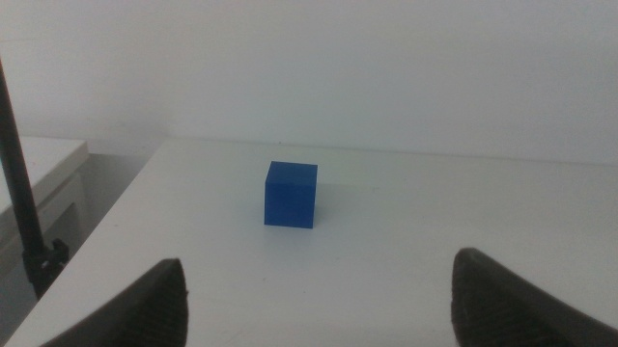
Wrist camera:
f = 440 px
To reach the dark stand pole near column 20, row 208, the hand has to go left.
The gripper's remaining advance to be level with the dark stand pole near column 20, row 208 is 29 centimeters.
